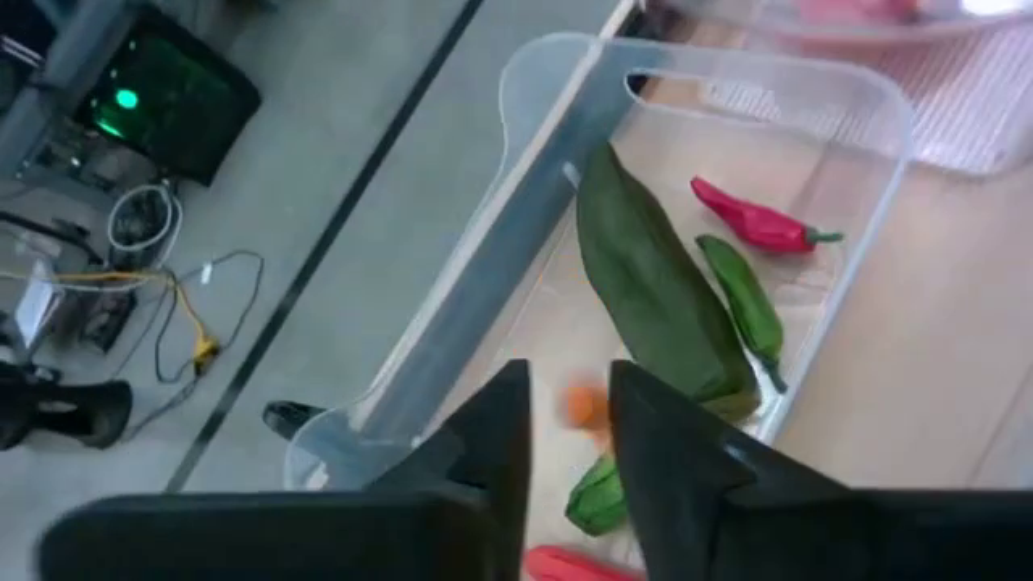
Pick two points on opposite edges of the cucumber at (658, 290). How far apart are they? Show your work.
True span ≈ 3.8 cm
Opposite edges: (611, 320), (696, 267)
Apparent span = √((696 − 611)² + (320 − 267)²) = 100 px
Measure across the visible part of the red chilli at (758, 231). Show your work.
True span ≈ 1.5 cm
Opposite edges: (753, 244), (767, 208)
Apparent span = √((767 − 753)² + (244 − 208)²) = 39 px
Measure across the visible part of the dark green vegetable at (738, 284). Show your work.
True span ≈ 5.8 cm
Opposite edges: (714, 236), (779, 366)
Apparent span = √((779 − 714)² + (366 − 236)²) = 145 px
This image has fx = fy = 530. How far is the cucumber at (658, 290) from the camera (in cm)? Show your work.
Distance from the camera = focal length × true span / apparent span = 530 × 3.8 / 100 = 20.1 cm
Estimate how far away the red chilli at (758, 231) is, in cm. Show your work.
Distance from the camera = focal length × true span / apparent span = 530 × 1.5 / 39 = 20.4 cm
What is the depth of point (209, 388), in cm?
178.7
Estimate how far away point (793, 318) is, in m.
0.20
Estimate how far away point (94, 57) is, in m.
1.85
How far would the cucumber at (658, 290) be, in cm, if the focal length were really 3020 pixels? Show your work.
Distance from the camera = focal length × true span / apparent span = 3020 × 3.8 / 100 = 114.8 cm
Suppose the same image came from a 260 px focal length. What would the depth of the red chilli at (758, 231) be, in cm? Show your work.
Distance from the camera = focal length × true span / apparent span = 260 × 1.5 / 39 = 10.0 cm
